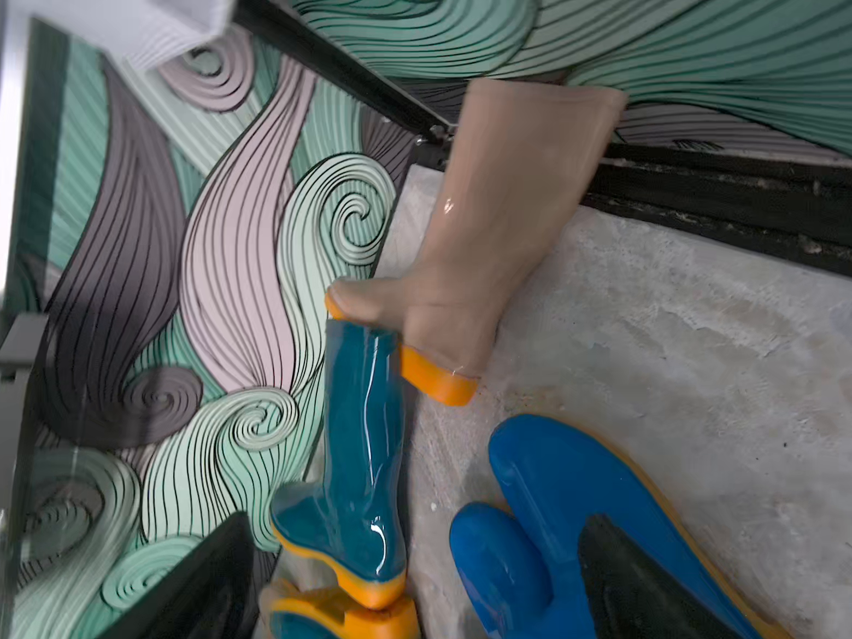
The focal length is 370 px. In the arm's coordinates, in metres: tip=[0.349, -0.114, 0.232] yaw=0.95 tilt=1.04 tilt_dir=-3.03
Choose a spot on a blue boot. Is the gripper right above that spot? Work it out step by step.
Blue boot: pixel (334, 517)
Going straight down, the gripper lands at: (679, 466)
Gap right in the picture ≈ -0.318 m
Gap up in the picture ≈ -0.073 m
Picture right, in the arm's axes = (cos(yaw), sin(yaw)) = (cos(0.95), sin(0.95)) = (0.582, 0.813)
Picture up, in the arm's axes = (-sin(yaw), cos(yaw)) = (-0.813, 0.582)
Move = gap right · picture right + gap up · picture up = -0.318 · (0.582, 0.813) + (-0.073) · (-0.813, 0.582) = (-0.126, -0.301) m
New position = tip + move = (0.349, -0.114) + (-0.126, -0.301) = (0.223, -0.415) m
Length of the move = √((-0.126)² + (-0.301)²) = 0.326 m
Lined up (within 0.02 m)? 0.326 ≥ 0.02, so no
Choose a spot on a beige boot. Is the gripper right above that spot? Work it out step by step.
Beige boot: pixel (447, 308)
Going straight down, the gripper lands at: (679, 466)
Gap right in the picture ≈ -0.160 m
Gap up in the picture ≈ 0.125 m
Picture right, in the arm's axes = (cos(yaw), sin(yaw)) = (cos(0.95), sin(0.95)) = (0.582, 0.813)
Picture up, in the arm's axes = (-sin(yaw), cos(yaw)) = (-0.813, 0.582)
Move = gap right · picture right + gap up · picture up = -0.160 · (0.582, 0.813) + 0.125 · (-0.813, 0.582) = (-0.195, -0.057) m
New position = tip + move = (0.349, -0.114) + (-0.195, -0.057) = (0.154, -0.171) m
Length of the move = √((-0.195)² + (-0.057)²) = 0.203 m
Lined up (within 0.02 m)? 0.203 ≥ 0.02, so no
